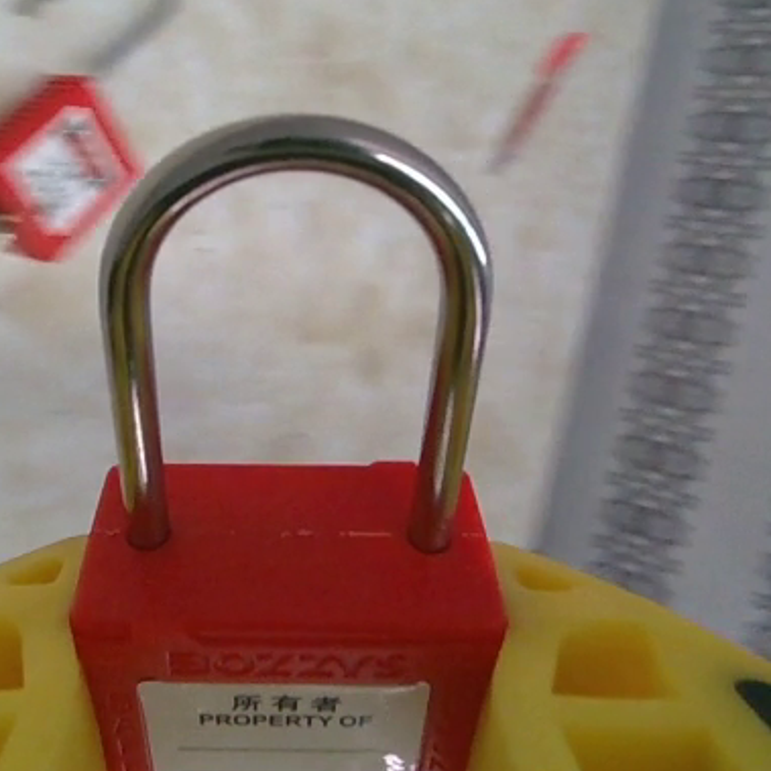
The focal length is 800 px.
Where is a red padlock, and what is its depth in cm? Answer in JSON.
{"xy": [279, 619], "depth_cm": 7.0}
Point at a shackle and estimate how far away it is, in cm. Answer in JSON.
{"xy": [287, 141], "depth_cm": 6.1}
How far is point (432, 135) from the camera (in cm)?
43.9
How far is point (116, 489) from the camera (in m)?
0.083
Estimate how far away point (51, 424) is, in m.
0.279
